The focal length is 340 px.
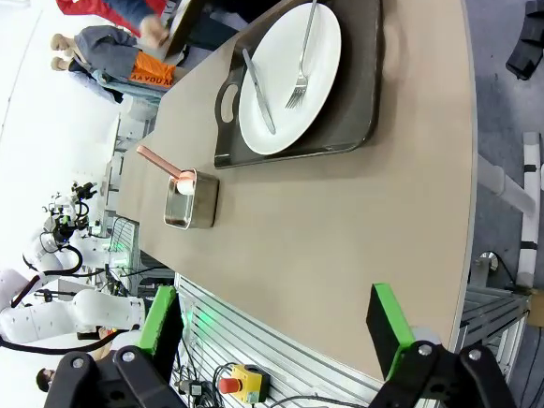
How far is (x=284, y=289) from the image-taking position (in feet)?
1.555

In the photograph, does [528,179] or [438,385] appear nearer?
[438,385]

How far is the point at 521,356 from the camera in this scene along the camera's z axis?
809 millimetres

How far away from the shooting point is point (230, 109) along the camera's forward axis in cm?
70.2

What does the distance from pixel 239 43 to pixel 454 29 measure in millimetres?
479

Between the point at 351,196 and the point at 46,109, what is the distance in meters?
4.860

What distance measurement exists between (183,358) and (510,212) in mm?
1237

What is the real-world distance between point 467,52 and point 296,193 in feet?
0.963

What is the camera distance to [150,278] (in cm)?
218.3

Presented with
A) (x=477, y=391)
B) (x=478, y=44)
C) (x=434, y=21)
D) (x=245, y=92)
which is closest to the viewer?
(x=477, y=391)

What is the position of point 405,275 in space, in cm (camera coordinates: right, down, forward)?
(13.4, 7.2, 31.8)

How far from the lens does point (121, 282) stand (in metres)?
2.140

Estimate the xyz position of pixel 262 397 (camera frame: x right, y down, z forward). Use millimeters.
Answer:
(-24, 447, 697)

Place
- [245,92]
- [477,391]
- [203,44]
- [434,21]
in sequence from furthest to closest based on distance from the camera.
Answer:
[203,44] → [245,92] → [434,21] → [477,391]

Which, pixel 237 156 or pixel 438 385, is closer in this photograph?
pixel 438 385

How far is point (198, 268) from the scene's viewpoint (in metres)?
0.724

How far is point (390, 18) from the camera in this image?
0.372 m

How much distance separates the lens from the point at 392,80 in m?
0.363

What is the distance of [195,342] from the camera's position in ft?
3.398

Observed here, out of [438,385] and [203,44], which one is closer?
[438,385]

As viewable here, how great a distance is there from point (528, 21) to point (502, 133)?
451mm

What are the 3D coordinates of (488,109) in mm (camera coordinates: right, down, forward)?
(784, -344, 1026)

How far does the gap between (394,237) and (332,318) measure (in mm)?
129
